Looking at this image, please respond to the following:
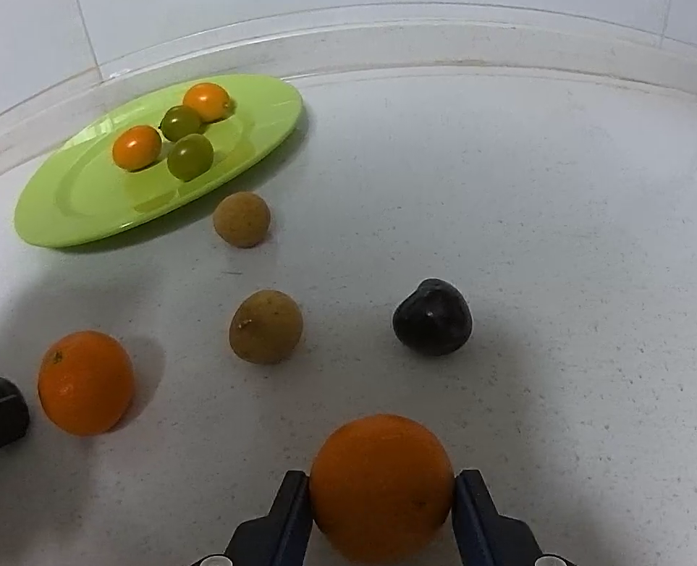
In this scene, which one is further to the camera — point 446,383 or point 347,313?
point 347,313

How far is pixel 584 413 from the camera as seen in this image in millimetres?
138

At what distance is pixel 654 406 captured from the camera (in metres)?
0.136

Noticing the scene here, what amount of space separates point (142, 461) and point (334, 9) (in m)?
0.380

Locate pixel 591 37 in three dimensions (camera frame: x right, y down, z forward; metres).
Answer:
(0.236, -0.266, 0.358)

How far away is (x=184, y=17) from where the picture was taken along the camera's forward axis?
13.05 inches

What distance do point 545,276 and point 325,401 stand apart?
111mm

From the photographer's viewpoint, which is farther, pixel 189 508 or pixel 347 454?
pixel 189 508

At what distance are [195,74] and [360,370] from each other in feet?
1.102

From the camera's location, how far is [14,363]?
0.181 metres

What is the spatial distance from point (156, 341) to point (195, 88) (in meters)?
0.216

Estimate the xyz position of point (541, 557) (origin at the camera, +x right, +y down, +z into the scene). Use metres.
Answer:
(0.036, 0.051, 0.066)

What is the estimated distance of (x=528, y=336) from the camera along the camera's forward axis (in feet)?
0.537

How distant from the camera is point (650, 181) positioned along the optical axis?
24.3cm

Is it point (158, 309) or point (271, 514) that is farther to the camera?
point (158, 309)

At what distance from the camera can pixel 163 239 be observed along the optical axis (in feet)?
0.747

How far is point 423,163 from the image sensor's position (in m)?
0.255

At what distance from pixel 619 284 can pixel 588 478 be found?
9.9cm

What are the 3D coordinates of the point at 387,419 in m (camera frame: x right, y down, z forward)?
(0.010, 0.035, 0.109)

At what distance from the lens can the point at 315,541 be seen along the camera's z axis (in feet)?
0.385

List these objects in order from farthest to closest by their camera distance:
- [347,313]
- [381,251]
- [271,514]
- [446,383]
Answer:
[381,251]
[347,313]
[446,383]
[271,514]

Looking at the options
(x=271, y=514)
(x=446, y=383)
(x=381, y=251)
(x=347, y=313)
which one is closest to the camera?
(x=271, y=514)

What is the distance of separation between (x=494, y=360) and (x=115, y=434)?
0.149 m
